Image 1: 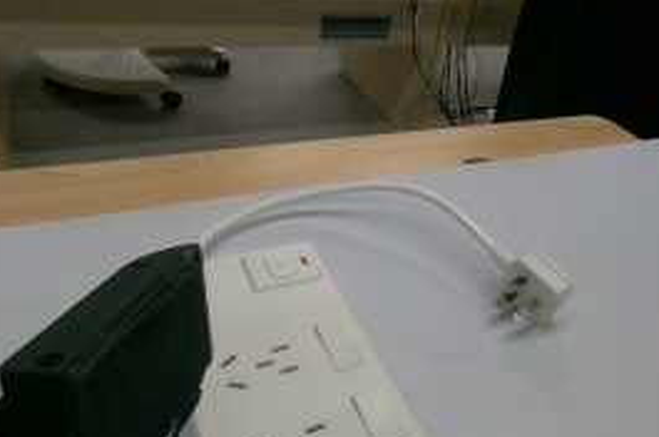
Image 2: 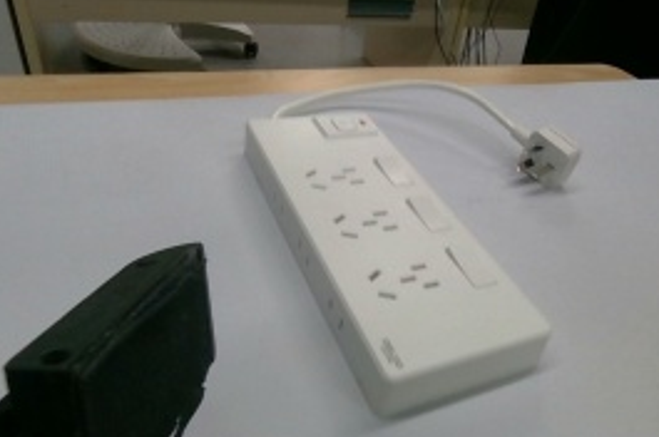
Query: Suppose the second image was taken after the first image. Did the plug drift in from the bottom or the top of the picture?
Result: the bottom
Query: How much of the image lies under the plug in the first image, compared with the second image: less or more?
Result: less
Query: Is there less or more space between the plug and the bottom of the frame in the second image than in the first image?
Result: more
